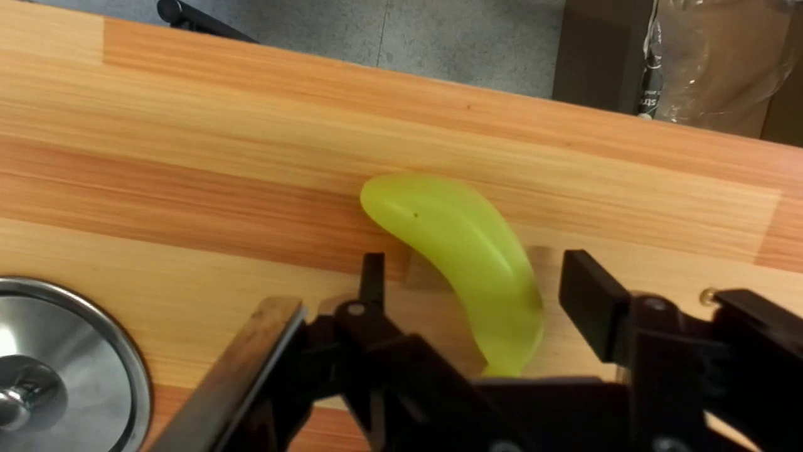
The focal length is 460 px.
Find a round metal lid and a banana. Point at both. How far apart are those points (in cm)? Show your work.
Round metal lid: at (73, 377), depth ≈ 18.5 cm
Banana: at (428, 209), depth ≈ 15.3 cm
Gap across the image ≈ 15.5 cm
Depth gap = 18.5 - 15.3 = 3.2 cm
Distance = √(gap across the image² + depth gap²) = √(15.5² + 3.2²) = 15.8 cm
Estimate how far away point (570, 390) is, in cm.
9.4
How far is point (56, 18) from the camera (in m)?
0.151
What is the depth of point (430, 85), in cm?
16.5
